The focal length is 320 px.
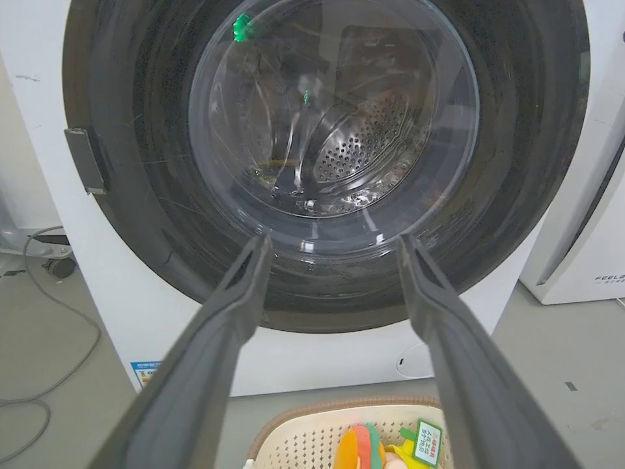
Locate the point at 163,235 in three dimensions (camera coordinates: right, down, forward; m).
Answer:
(-0.159, 0.001, 0.354)

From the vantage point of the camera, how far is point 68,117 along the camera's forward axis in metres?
0.29

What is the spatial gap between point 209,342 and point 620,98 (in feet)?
2.68

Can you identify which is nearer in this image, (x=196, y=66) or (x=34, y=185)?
(x=196, y=66)

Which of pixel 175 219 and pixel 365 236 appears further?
pixel 365 236

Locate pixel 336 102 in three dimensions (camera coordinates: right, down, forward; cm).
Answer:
(2.7, -15.0, 35.6)

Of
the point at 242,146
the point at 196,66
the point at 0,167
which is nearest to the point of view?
the point at 196,66

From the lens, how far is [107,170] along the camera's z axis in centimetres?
30.9

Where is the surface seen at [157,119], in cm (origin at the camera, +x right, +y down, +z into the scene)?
(-14.7, -10.9, 31.0)

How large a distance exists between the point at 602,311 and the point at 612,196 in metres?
0.38

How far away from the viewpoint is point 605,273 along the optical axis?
724 mm

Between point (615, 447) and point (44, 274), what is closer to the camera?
point (615, 447)

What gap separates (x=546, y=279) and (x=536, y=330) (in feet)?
0.46

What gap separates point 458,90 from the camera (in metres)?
0.32

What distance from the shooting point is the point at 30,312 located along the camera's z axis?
798 millimetres

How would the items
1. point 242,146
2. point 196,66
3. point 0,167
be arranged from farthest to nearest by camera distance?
point 0,167, point 242,146, point 196,66

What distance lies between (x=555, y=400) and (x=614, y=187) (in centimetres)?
45.1

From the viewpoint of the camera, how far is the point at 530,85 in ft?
0.92

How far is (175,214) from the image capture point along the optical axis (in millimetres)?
351

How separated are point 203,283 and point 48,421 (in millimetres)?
471

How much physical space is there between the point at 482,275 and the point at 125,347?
510 millimetres

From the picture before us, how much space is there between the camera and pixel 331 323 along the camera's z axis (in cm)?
42.7

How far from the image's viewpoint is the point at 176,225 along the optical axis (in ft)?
1.16
